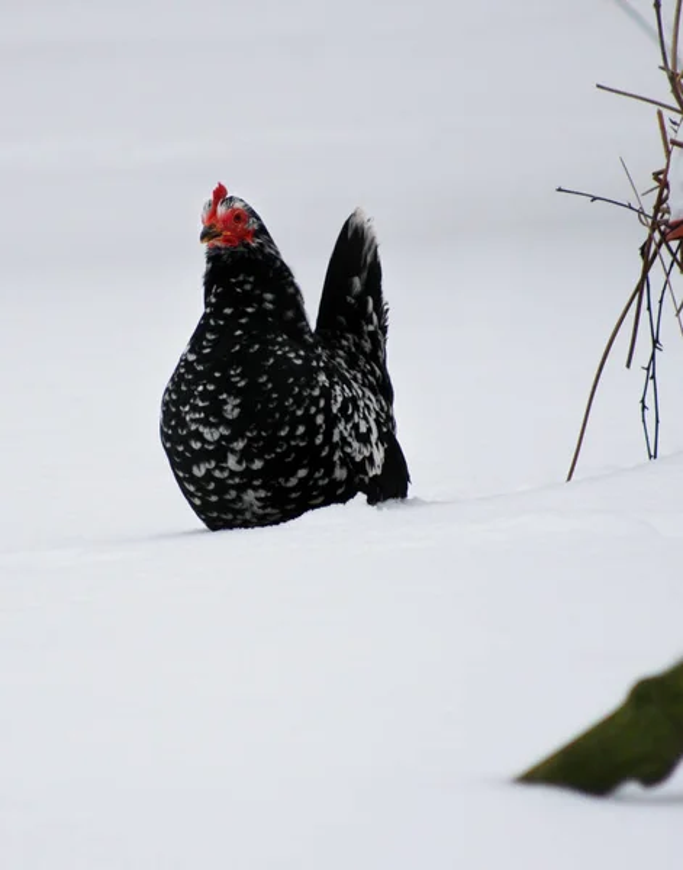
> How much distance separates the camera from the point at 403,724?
Around 143 centimeters.
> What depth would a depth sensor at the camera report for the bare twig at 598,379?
Close to 165 centimeters.
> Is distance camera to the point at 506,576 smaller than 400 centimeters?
yes
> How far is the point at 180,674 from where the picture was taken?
The depth is 150 centimeters.
